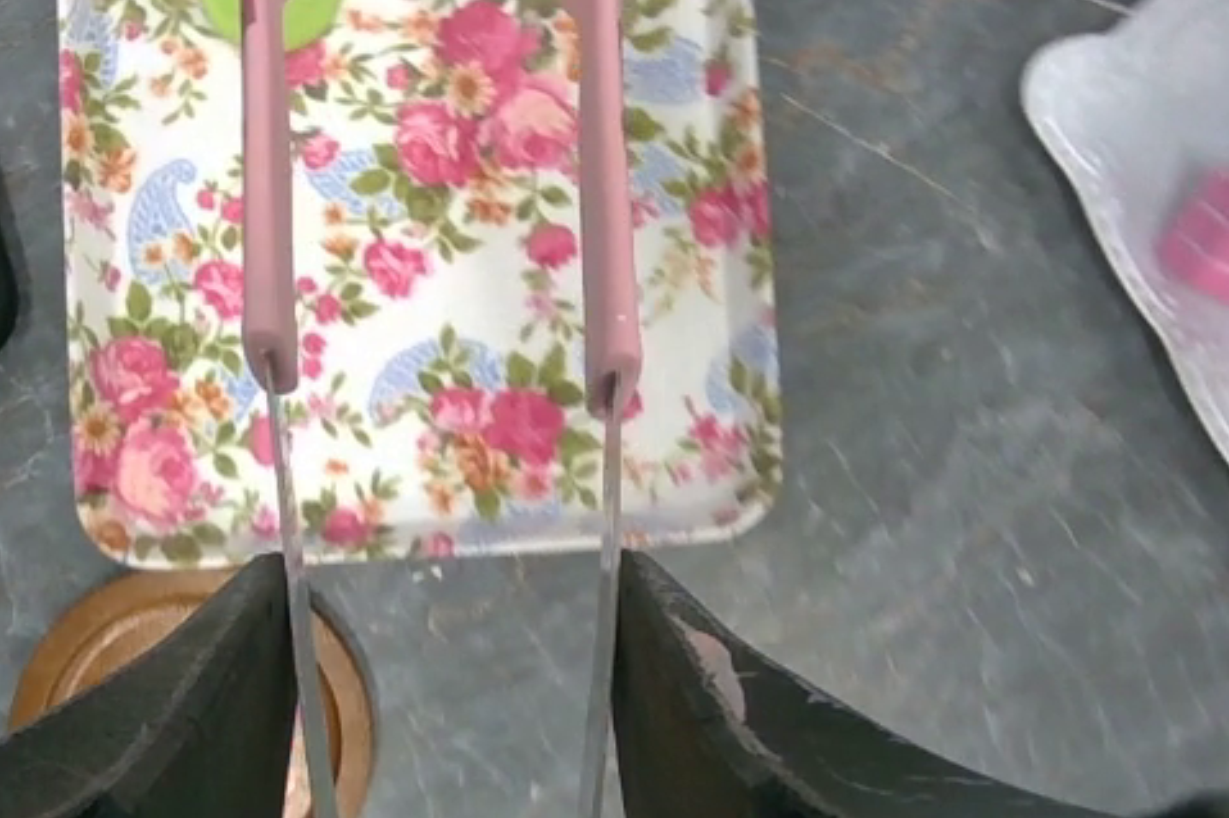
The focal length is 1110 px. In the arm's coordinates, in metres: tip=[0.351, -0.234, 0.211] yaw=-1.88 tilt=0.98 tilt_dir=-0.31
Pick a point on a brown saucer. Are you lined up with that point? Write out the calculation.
Brown saucer: at (127, 616)
Spot straight below the gripper: (458, 562)
Gap right in the picture ≈ -0.099 m
Gap up in the picture ≈ -0.015 m
Picture right, in the arm's axes = (cos(yaw), sin(yaw)) = (cos(-1.88), sin(-1.88)) = (-0.304, -0.953)
Picture up, in the arm's axes = (-sin(yaw), cos(yaw)) = (0.953, -0.304)
Move = gap right × picture right + gap up × picture up = -0.099 × (-0.304, -0.953) + (-0.015) × (0.953, -0.304) = (0.016, 0.099) m
Target = tip + move = (0.351, -0.234) + (0.016, 0.099) = (0.367, -0.135) m
Length of the move = √(0.016² + 0.099²) = 0.100 m
Lined up (within 0.02 m)? 0.100 ≥ 0.02, so no
